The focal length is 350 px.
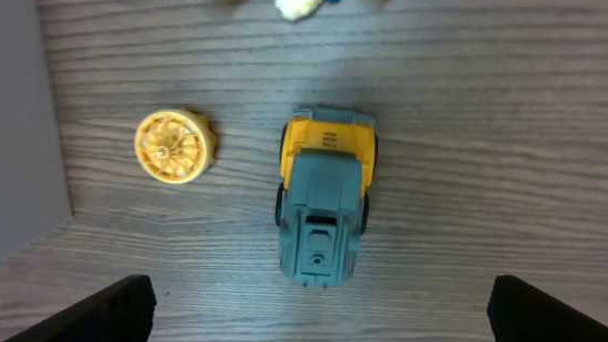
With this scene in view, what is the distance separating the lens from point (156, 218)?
0.286m

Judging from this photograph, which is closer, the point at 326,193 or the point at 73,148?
the point at 326,193

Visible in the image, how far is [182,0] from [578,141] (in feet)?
0.953

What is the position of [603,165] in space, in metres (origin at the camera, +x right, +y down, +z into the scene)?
(0.215, -0.004, 0.244)

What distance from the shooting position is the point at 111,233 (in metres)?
0.293

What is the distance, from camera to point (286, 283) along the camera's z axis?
0.962ft

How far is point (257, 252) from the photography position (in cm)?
28.7

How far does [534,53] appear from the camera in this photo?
227 mm

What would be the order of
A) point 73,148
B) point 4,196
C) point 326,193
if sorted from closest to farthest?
point 326,193, point 4,196, point 73,148

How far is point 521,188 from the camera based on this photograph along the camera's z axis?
25.4 centimetres

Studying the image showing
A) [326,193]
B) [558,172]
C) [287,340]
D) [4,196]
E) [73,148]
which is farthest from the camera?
[287,340]

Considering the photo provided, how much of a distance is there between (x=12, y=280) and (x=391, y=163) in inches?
13.27

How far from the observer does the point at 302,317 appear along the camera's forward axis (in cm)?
30.1

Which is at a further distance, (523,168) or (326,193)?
(523,168)

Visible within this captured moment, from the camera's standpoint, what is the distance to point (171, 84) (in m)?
0.254

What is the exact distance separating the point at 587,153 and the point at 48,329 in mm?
308

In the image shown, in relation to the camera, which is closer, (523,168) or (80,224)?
(523,168)

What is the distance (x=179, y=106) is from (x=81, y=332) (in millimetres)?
208

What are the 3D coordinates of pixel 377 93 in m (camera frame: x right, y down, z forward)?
(0.051, -0.054, 0.243)

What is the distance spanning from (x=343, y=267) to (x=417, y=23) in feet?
0.536

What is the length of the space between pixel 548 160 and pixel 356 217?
0.155 m

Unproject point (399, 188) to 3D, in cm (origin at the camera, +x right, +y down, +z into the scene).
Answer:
(7.1, 1.3, 26.1)

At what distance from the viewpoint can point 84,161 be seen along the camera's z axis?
0.277m
